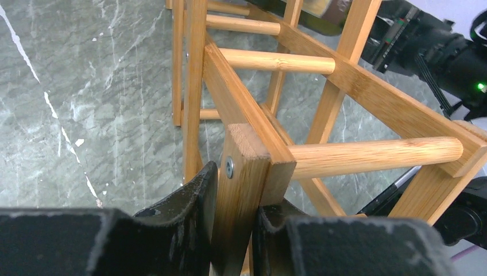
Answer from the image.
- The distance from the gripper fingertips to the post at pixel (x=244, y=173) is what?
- approx 7.6 centimeters
